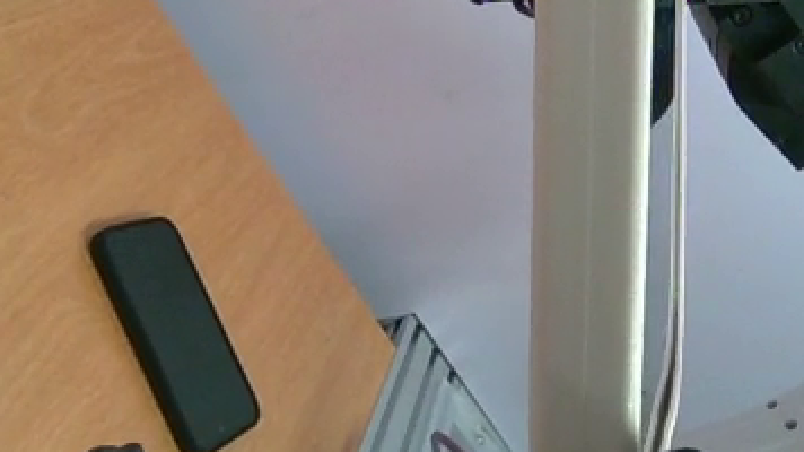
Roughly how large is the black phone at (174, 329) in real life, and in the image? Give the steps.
Real span ≈ 15.0 cm
Edge pixels: (124, 221), (227, 443)
Apparent span = √((227 − 124)² + (443 − 221)²) = 245 px
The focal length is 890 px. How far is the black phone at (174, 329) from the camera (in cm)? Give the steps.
Depth = focal length × real span / apparent span = 890 × 15.0 / 245 = 54.5 cm
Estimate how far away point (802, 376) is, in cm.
78.3
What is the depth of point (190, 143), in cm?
66.8
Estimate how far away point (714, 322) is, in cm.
77.8
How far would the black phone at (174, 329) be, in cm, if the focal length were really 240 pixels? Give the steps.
Depth = focal length × real span / apparent span = 240 × 15.0 / 245 = 14.7 cm
